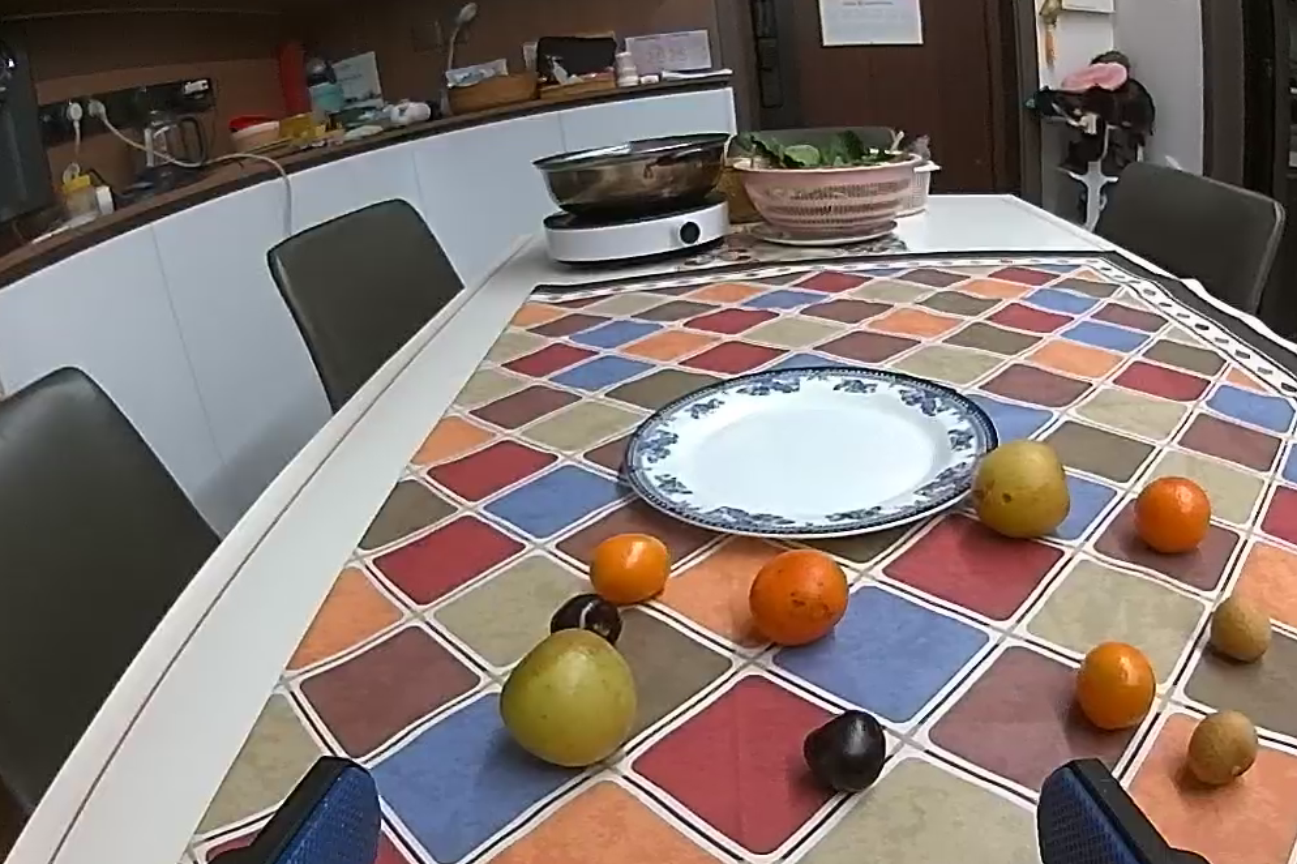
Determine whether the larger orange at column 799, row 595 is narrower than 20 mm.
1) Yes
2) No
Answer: 2
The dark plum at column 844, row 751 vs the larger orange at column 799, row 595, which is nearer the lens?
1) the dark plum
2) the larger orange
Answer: 1
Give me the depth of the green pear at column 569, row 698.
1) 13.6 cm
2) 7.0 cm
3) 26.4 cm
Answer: 3
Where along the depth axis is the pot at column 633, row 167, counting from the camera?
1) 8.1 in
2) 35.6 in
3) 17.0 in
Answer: 2
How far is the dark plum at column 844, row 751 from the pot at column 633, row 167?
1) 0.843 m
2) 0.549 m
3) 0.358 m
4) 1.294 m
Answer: 1
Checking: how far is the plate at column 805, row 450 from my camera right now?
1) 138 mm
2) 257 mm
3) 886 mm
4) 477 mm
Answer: 4
